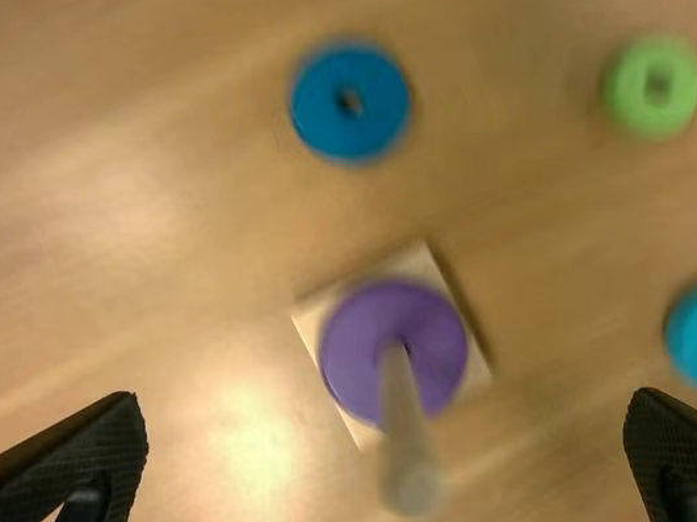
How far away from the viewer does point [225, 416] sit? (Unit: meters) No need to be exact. Roughly 0.31 meters.
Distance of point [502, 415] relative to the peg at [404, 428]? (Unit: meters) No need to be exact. Roughly 0.18 meters.
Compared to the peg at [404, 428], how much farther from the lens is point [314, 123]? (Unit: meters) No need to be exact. Roughly 0.14 meters.
